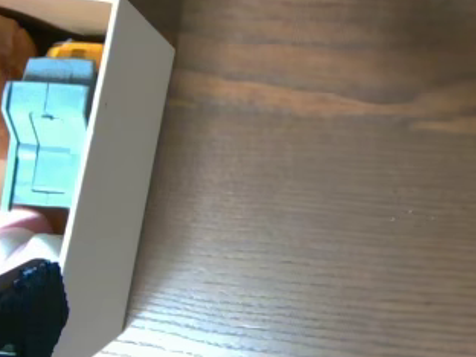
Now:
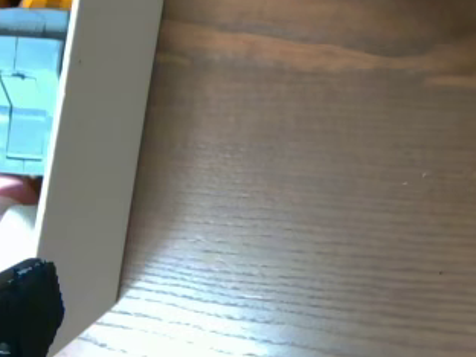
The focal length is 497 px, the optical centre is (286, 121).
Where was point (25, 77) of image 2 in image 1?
[53, 118]
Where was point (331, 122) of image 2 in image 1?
[325, 163]
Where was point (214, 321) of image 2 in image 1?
[214, 350]
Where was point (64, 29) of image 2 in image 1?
[90, 76]
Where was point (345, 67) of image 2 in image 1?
[338, 113]
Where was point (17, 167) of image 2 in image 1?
[41, 199]
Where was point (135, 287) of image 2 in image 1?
[140, 317]
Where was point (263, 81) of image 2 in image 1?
[263, 125]
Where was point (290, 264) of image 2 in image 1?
[287, 295]
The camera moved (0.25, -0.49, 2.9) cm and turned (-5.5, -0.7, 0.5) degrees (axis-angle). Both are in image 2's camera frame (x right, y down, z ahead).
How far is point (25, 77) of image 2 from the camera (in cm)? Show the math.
In image 1: (53, 118)
Lens distortion: small
Corrected for the turn = (53, 118) rotated by (5.5, 0.7, -0.5) degrees = (59, 72)
Parallax in x = 59 − 25 = 34 px
Pixels from centre = 59 − 286 = -227 px
Depth = (focal length × move right − pixels from centre × move ahead) ÷ parallax = (497 × 0.25 − (-227) × 2.9) ÷ 34 = (124.25 − (-658.3)) ÷ 34 = 782.55 ÷ 34 = 23.0 cm
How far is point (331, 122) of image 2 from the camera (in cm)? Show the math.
In image 1: (325, 163)
Lens distortion: small
Corrected for the turn = (325, 163) rotated by (5.5, 0.7, -0.5) degrees = (331, 115)
Parallax in y = 115 − 122 = -7 px, too small to triangulate
Depth ≈ 28.9 cm
